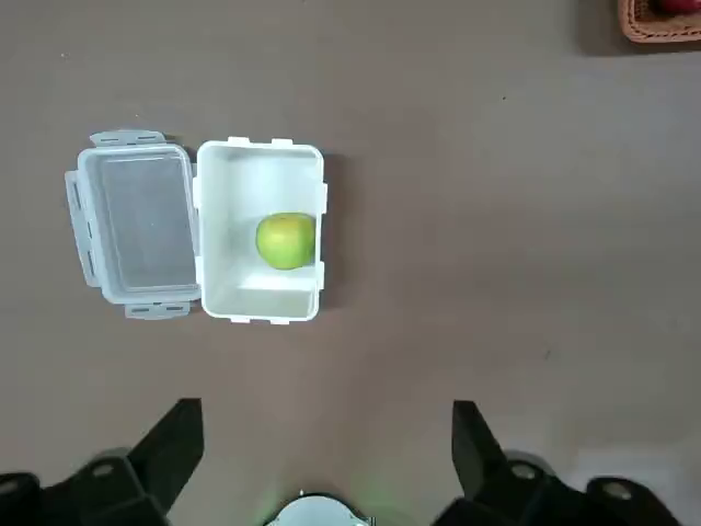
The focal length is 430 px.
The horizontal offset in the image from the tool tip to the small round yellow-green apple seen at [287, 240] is 7.7 cm to the left.
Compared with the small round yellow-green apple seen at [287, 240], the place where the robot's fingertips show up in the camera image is lower.
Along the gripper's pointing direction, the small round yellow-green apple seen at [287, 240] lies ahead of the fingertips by 37.0 cm.
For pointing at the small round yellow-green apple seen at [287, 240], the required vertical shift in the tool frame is up.
